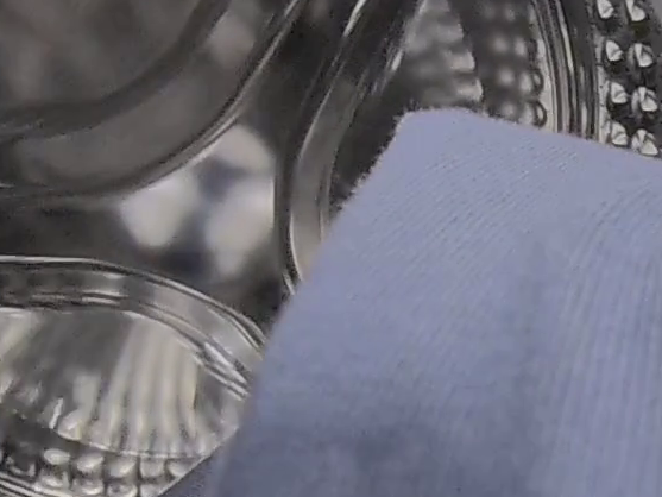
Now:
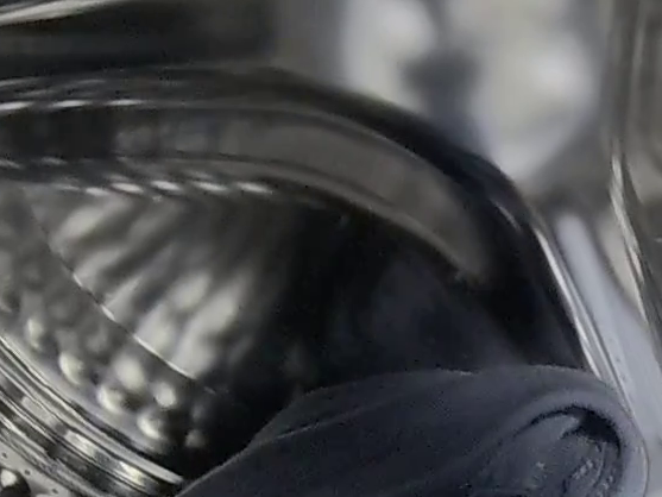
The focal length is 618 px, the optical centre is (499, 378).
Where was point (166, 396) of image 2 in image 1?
[23, 439]
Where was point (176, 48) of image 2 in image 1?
[16, 228]
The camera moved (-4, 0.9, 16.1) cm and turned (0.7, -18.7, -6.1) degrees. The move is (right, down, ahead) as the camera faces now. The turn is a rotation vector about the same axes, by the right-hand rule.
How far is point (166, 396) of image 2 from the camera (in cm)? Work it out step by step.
Match in image 1: (23, 439)
Lens distortion: too large to triangulate
Estimated depth ≈ 23.6 cm
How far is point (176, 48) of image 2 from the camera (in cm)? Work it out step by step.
Match in image 1: (16, 228)
Lens distortion: too large to triangulate
Estimated depth ≈ 16.6 cm
